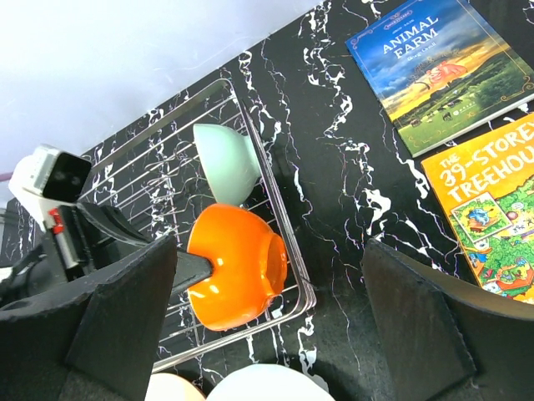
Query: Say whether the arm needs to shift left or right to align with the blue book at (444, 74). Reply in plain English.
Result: With the gripper as reference, the blue book at (444, 74) sits to the right.
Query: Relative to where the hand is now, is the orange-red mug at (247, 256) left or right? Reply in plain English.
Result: To grasp the orange-red mug at (247, 256), the jaws have to slide left.
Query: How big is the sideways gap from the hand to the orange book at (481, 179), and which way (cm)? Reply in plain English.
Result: The lateral offset of the orange book at (481, 179) from the gripper fingertips is 21.7cm to the right.
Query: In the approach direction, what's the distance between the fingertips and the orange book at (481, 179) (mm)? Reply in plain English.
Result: The axial distance from the jaws to the orange book at (481, 179) is 150mm.
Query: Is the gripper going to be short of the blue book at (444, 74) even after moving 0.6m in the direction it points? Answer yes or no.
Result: no
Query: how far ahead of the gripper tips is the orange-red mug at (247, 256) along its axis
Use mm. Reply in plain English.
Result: Measured along the approach axis, the fingertips are short of the orange-red mug at (247, 256) by 53mm.
